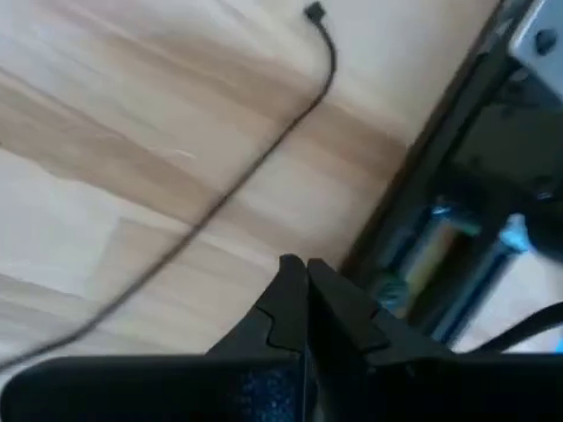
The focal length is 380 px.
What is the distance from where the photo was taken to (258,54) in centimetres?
14.6

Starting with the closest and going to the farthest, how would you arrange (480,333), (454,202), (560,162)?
1. (560,162)
2. (454,202)
3. (480,333)

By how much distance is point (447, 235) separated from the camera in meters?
0.184

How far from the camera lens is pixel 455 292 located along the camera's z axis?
191 mm

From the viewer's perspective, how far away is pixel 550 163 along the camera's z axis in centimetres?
11.8

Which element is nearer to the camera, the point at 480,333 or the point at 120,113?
the point at 120,113

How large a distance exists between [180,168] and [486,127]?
118mm

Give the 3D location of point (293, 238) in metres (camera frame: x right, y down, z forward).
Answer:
(0.006, 0.013, 0.177)

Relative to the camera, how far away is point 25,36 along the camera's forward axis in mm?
122

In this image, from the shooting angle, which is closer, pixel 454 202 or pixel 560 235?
pixel 560 235

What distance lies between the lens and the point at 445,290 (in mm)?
190

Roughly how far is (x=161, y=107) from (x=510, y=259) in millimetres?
187

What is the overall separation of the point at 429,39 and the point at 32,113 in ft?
0.523

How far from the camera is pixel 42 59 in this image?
125mm

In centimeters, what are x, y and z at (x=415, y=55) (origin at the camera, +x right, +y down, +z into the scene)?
(5.8, -6.7, 16.5)

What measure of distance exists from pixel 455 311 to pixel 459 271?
22 mm

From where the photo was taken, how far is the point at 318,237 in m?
0.181
